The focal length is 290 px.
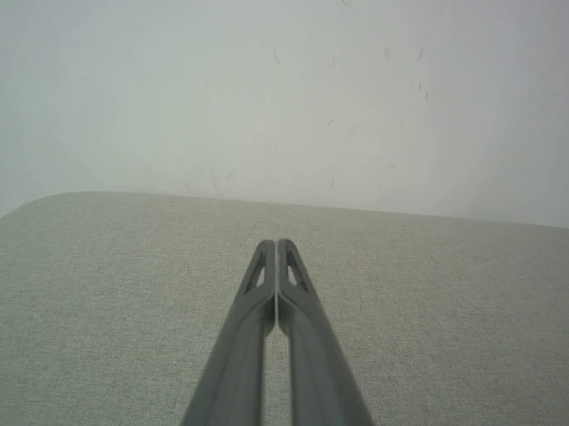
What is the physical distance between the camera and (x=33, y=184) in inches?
24.40

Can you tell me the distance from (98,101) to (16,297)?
16.06 inches

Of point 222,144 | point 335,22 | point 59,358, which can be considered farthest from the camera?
point 222,144

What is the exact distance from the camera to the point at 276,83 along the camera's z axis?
53.8 centimetres

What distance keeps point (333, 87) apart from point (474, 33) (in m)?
0.270

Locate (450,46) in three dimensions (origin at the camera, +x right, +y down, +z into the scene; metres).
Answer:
(0.304, -0.306, 0.513)

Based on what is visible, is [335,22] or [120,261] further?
[335,22]

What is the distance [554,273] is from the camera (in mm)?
354

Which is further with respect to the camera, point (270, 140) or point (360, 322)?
point (270, 140)

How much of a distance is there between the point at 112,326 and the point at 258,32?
0.489 metres

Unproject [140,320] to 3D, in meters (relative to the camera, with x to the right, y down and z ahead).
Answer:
(-0.124, 0.093, 0.252)

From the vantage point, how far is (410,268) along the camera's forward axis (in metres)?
0.341

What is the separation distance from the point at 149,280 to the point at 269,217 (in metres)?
0.190

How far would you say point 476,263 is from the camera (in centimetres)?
36.0

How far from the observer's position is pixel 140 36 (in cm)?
48.8

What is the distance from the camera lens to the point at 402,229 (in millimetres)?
426

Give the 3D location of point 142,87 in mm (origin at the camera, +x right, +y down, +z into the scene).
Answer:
(-263, -233, 531)

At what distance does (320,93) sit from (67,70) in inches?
18.23

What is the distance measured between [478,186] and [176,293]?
686 mm

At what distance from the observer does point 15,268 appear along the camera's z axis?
12.13 inches

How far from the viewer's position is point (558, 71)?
1.765 ft

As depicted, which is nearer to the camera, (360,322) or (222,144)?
(360,322)

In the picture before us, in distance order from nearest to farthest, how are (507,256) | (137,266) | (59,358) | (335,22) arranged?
(59,358) < (137,266) < (507,256) < (335,22)
